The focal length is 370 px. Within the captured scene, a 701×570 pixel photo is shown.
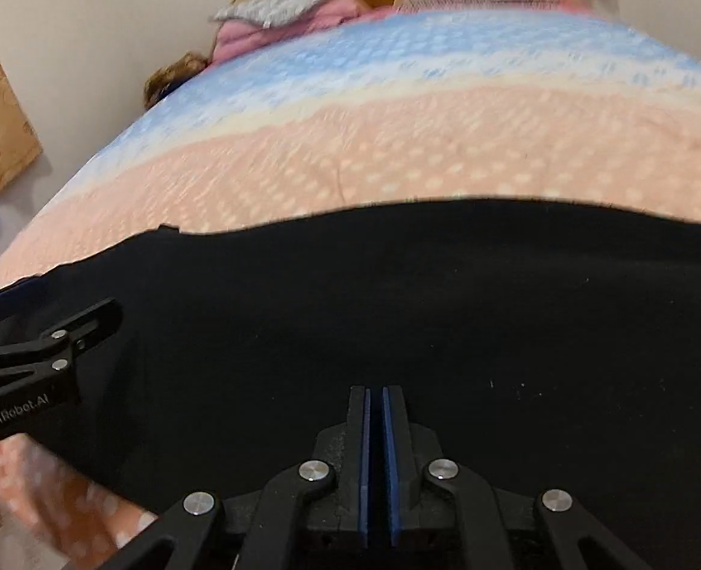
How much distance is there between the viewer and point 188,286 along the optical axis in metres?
0.170

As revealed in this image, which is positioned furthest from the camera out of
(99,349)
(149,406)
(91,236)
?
(91,236)

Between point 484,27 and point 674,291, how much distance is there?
770mm

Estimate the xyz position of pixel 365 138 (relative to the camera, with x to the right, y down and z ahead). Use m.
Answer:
(0.010, -0.110, 0.264)

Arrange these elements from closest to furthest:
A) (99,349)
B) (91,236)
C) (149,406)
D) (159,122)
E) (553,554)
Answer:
(553,554) → (149,406) → (99,349) → (91,236) → (159,122)

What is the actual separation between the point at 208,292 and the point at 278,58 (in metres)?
0.901

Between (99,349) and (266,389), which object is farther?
(99,349)

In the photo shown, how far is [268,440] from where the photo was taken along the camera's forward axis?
0.373 feet

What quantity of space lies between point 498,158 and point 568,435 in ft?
0.506

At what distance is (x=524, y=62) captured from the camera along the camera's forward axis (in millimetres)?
376

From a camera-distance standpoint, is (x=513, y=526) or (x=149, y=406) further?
(x=149, y=406)

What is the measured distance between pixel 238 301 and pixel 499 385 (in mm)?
109

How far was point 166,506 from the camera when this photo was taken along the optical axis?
10.7 cm

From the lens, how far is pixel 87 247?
0.332m

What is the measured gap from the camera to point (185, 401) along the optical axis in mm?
132

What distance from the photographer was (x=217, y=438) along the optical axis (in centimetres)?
11.9

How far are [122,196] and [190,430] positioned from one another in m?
0.401

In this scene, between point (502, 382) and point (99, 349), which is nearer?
point (502, 382)

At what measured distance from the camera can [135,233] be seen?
30.7 centimetres

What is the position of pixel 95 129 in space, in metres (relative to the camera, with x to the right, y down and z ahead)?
(-1.336, -0.821, 1.469)

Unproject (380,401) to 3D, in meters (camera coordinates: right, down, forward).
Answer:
(0.009, 0.036, 0.111)

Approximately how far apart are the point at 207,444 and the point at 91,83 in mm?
2170

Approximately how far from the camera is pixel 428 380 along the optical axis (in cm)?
11.1
